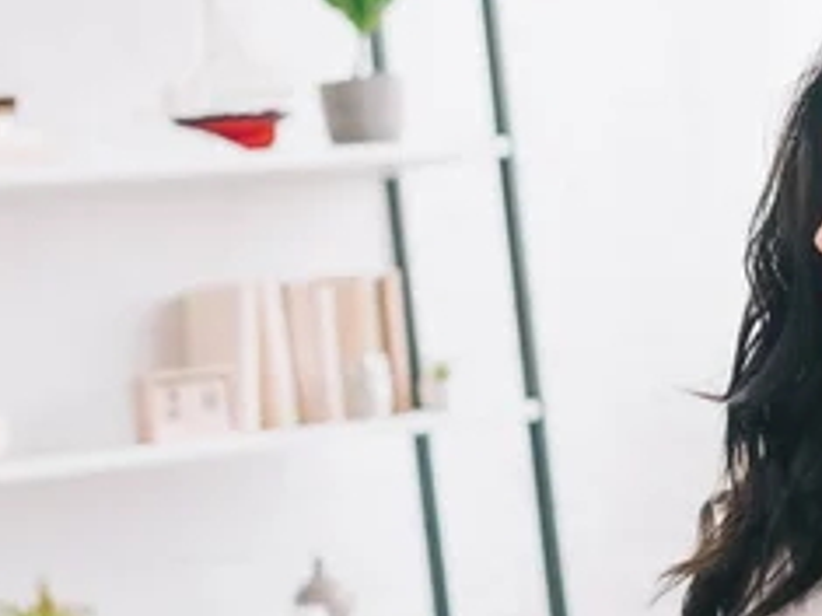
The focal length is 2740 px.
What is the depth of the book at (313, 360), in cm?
429.7
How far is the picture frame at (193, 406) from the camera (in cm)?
423.4
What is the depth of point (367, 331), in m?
4.324
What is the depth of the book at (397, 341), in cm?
437.1
